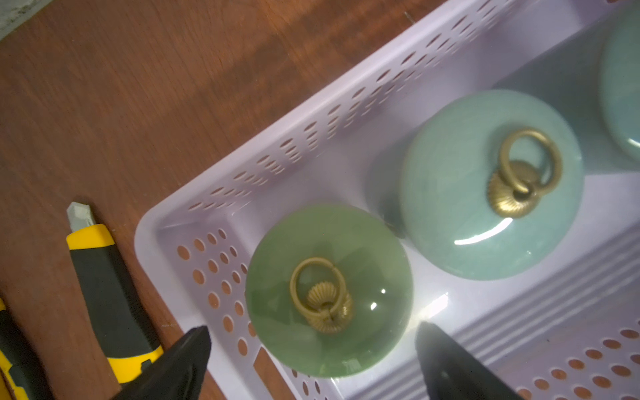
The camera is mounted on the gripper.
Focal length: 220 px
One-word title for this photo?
Canisters
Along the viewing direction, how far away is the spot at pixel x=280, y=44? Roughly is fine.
~7 inches
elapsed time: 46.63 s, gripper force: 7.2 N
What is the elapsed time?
The elapsed time is 46.63 s.
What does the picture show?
A pale purple plastic basket on a brown wooden surface holds green and teal lidded containers with gold ring handles, with a yellow and black utility knife beside it.
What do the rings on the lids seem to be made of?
Brass-coloured metal
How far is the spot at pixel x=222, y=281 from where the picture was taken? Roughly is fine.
~6 inches
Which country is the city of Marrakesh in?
Morocco
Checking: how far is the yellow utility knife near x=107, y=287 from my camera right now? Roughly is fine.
~7 inches
